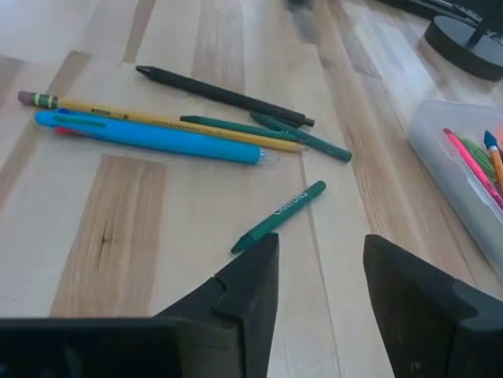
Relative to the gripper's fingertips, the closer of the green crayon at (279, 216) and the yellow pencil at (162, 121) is the green crayon.
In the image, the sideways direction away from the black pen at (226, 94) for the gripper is right.
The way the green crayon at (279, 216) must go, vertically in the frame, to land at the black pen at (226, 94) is up.
